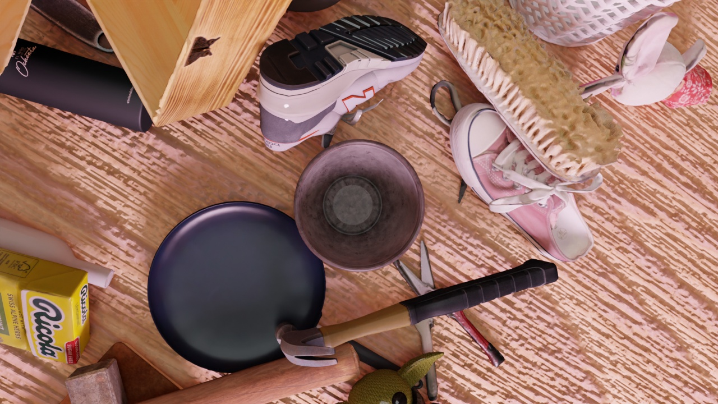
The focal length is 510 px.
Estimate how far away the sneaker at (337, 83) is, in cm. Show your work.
Opposite edges: (259, 107), (426, 46)
Real size parallel to the image plane ≈ 19.9 cm
Size in the image = sqrt((426 - 259)^2 + (107 - 46)^2) = 178 px
Distance = focal length * real size / size in the image = 510 * 19.9 / 178 = 57.0 cm
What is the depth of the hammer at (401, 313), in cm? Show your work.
Opposite edges: (283, 350), (557, 277)
Real size parallel to the image plane ≈ 31.9 cm
Size in the image = sqrt((557 - 283)^2 + (350 - 277)^2) = 284 px
Distance = focal length * real size / size in the image = 510 * 31.9 / 284 = 57.3 cm
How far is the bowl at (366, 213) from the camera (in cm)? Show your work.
Opposite edges: (359, 139), (359, 271)
Real size parallel to the image plane ≈ 15.3 cm
Size in the image = 271 - 139 = 132 px
Distance = focal length * real size / size in the image = 510 * 15.3 / 132 = 59.1 cm
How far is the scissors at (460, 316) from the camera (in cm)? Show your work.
Opposite edges: (420, 241), (502, 361)
Real size parallel to the image plane ≈ 18.0 cm
Size in the image = sqrt((502 - 420)^2 + (361 - 241)^2) = 145 px
Distance = focal length * real size / size in the image = 510 * 18.0 / 145 = 63.3 cm
